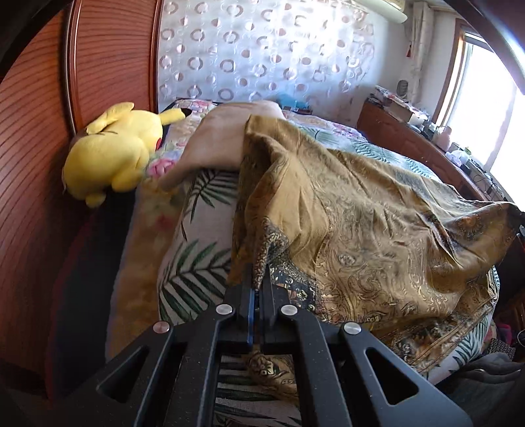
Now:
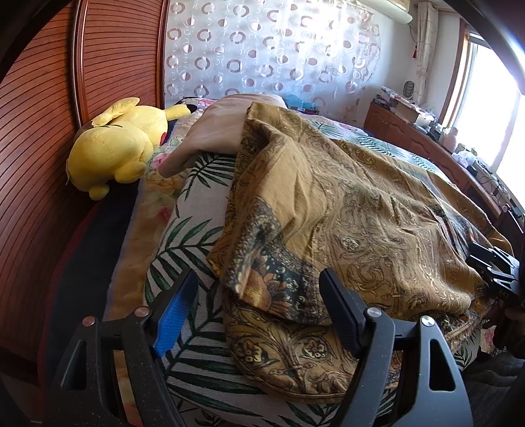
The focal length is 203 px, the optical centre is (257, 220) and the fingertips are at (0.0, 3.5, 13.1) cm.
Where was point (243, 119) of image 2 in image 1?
[243, 132]
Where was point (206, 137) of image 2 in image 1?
[207, 153]
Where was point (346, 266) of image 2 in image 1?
[346, 278]
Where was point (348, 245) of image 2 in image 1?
[345, 261]
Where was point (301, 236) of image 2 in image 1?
[307, 251]
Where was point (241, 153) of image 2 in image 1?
[243, 171]
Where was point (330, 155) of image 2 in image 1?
[327, 167]
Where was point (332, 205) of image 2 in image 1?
[334, 220]
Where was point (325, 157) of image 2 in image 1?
[323, 170]
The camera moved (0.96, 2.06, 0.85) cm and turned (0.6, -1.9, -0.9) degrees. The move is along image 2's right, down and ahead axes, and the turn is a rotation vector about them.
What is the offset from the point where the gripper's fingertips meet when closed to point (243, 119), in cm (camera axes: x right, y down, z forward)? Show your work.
Match in image 1: (243, 132)
Lens distortion: too large to triangulate
Depth: about 25.7 cm
Right of the camera: about -1.9 cm
Down from the camera: about -14.1 cm
Offset = (right, down, depth) - fingertips = (-1.9, -14.1, 25.7) - (0.0, 3.5, 13.1) = (-1.9, -17.6, 12.6) cm
Between the fingers? no
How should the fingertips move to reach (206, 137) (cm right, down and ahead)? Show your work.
Match in image 1: (207, 153)
Lens distortion: too large to triangulate
Depth: about 22.8 cm
Right of the camera: about -6.2 cm
Down from the camera: about -10.1 cm
Offset = (right, down, depth) - fingertips = (-6.2, -10.1, 22.8) - (0.0, 3.5, 13.1) = (-6.2, -13.6, 9.7) cm
Between the fingers? no
